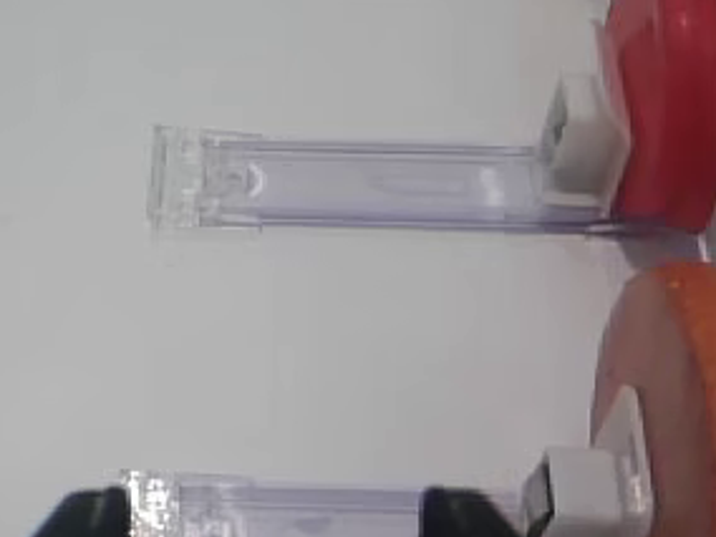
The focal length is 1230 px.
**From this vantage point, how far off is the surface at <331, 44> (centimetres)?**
44.4 cm

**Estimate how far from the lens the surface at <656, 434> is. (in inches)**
11.1 in

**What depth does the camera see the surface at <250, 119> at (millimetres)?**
421 mm

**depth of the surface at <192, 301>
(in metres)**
0.376 m

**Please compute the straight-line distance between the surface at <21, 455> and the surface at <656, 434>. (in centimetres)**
17.2 cm

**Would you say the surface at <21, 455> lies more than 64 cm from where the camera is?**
nope

